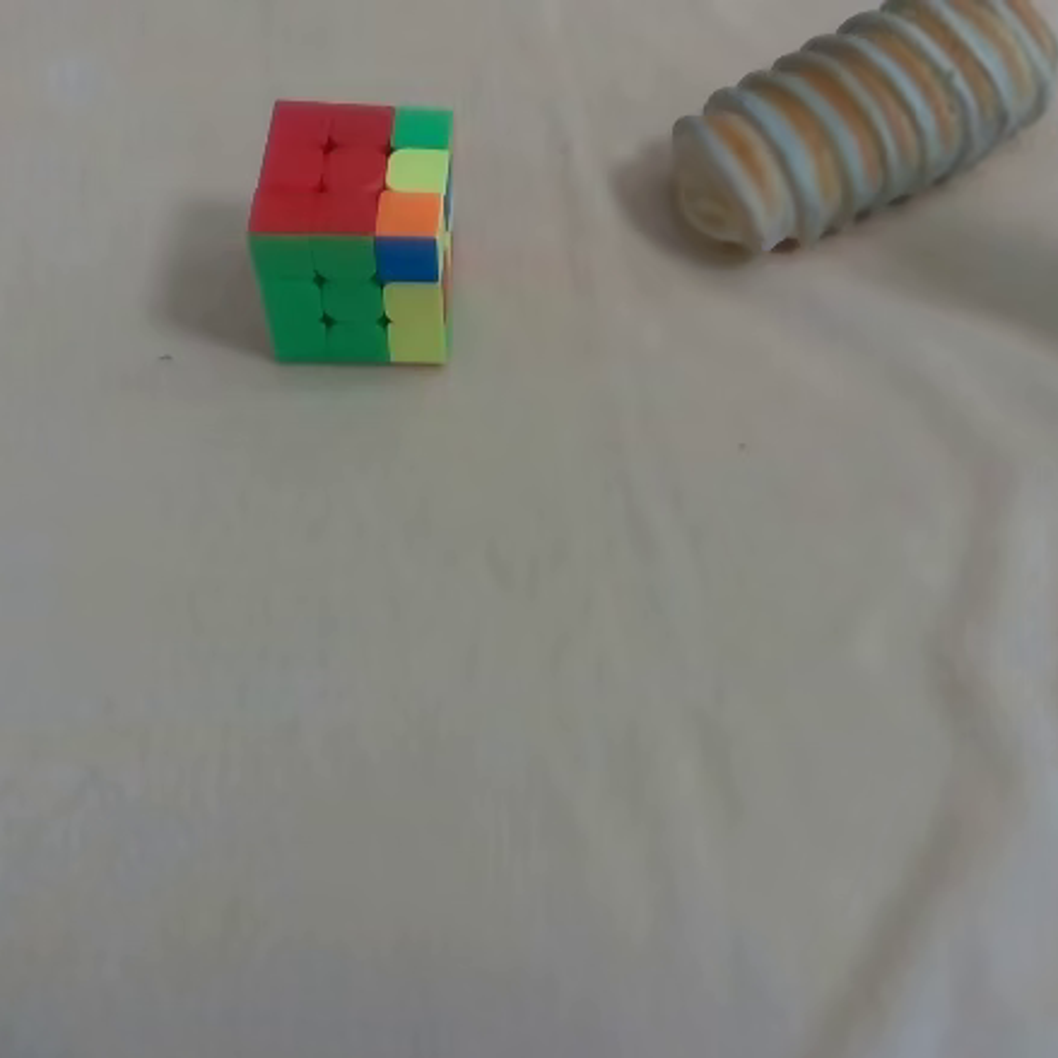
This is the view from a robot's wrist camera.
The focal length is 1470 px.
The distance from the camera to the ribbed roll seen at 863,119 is 47.2 centimeters.
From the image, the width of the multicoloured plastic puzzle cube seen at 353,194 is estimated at 5.7 centimeters.
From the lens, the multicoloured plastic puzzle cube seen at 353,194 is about 42.8 centimeters away.
